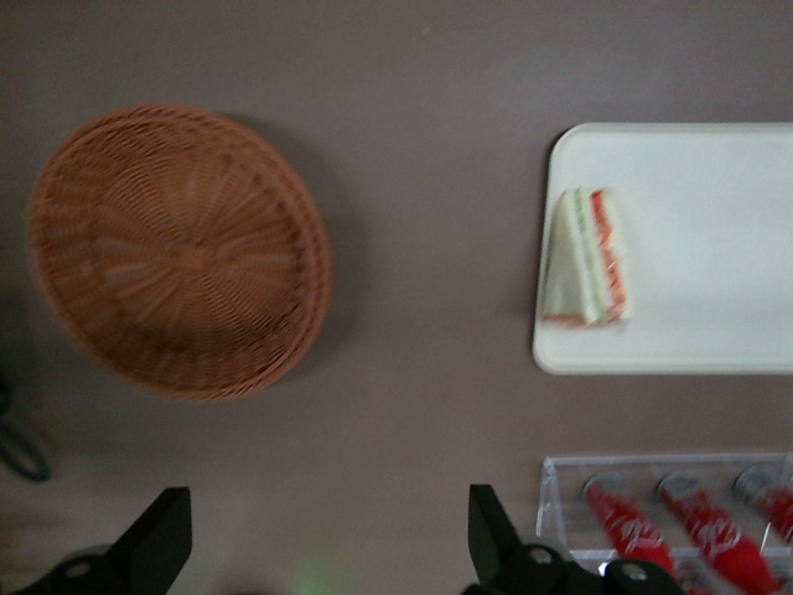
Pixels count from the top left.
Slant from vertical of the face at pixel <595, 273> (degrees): 43
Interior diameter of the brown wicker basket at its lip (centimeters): 27
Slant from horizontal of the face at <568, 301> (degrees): 88
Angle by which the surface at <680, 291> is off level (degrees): 0
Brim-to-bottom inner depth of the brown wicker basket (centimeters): 5
